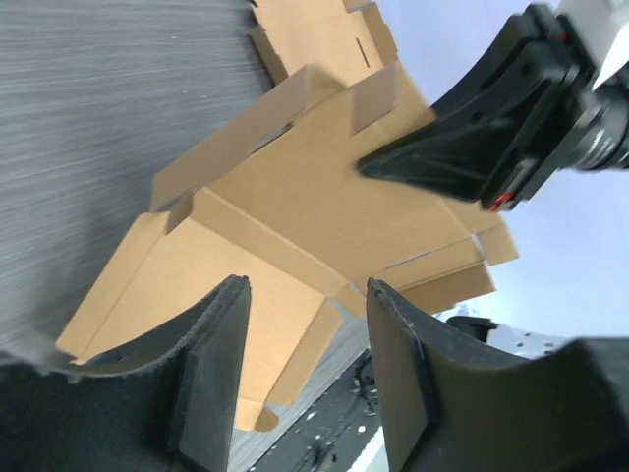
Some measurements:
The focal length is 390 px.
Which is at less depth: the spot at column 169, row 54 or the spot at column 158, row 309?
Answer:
the spot at column 158, row 309
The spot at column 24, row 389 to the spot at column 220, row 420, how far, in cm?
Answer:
7.1 centimeters
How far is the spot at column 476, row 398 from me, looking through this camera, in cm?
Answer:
5.2 centimeters
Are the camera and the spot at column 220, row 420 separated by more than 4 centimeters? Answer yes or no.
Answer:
yes
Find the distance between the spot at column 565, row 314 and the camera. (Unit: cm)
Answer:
70.5 centimeters
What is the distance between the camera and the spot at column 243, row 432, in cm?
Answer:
39.0 centimeters
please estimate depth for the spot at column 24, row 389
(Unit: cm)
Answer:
3.7 centimeters
